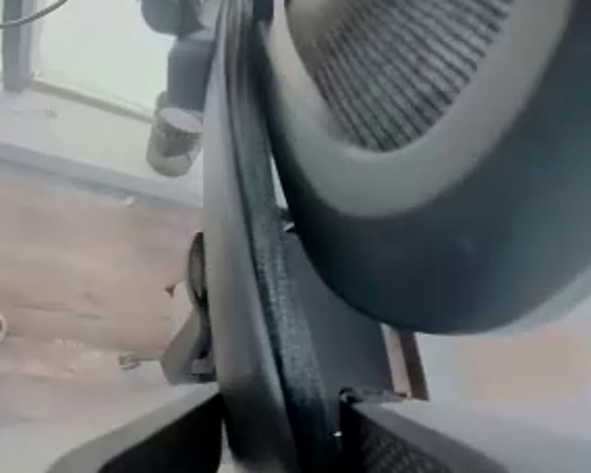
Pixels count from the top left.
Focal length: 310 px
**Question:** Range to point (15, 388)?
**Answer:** 63.1 centimeters

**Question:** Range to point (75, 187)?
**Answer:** 98.2 centimeters

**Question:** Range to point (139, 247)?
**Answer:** 105.7 centimeters

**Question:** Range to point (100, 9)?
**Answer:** 88.5 centimeters

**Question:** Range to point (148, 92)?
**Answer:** 116.2 centimeters

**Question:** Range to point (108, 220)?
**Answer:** 102.2 centimeters

